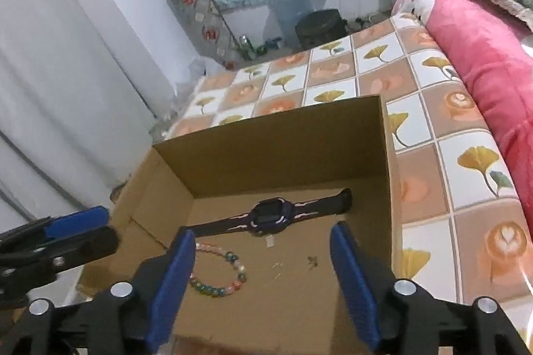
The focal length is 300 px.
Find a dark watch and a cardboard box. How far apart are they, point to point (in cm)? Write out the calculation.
Dark watch: at (270, 215), depth ~ 34.5 cm
Cardboard box: at (289, 311), depth ~ 26.5 cm
Offset in the image plane ~ 8.6 cm
Depth offset = 34.5 - 26.5 = 8.0 cm
Distance = sqrt(offset in the image plane**2 + depth offset**2) = sqrt(8.6**2 + 8.0**2) = 11.7 cm
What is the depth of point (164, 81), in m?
1.754
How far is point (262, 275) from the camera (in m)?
0.308
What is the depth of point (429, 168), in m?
0.295
